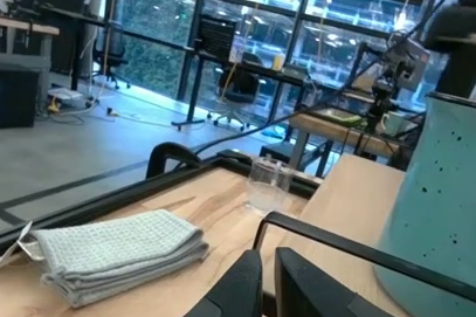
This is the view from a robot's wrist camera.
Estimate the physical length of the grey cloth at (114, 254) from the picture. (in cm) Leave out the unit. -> 17.8
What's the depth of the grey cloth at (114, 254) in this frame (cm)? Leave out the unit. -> 38.6
